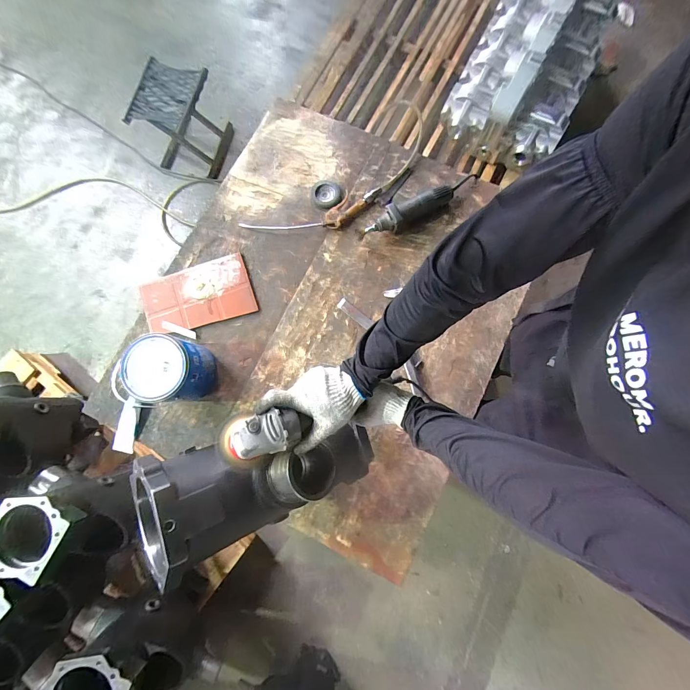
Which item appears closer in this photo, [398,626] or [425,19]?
[398,626]

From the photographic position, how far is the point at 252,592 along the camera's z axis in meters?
1.18

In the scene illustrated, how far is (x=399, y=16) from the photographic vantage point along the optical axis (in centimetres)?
137.4

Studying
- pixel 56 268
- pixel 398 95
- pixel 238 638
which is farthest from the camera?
pixel 56 268

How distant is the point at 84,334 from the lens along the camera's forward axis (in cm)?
141.3

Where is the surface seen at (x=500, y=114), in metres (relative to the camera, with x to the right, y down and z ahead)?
(0.528, -0.786, 1.095)

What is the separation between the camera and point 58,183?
1610 millimetres

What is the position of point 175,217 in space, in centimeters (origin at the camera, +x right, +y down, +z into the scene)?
(-80.4, -60.6, 152.8)

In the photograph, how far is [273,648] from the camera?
113.5cm

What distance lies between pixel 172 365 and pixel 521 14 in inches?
64.27

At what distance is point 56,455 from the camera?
1168 mm

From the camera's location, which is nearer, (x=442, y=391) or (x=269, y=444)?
(x=269, y=444)

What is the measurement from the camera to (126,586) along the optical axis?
44.25 inches

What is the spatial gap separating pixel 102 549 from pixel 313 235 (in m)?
1.05

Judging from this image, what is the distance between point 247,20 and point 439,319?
2.41 metres

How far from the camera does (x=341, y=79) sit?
1434mm

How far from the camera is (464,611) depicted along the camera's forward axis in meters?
1.20

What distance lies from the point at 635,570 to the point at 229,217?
105.1 cm

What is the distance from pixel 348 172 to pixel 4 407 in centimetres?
121.2

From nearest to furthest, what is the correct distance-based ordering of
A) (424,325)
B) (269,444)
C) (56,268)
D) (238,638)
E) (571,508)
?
1. (571,508)
2. (424,325)
3. (269,444)
4. (238,638)
5. (56,268)

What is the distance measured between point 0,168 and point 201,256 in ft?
5.36

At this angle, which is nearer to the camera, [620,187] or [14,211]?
[620,187]

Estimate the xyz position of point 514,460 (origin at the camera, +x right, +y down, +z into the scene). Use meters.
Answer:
(0.188, 0.128, 0.358)
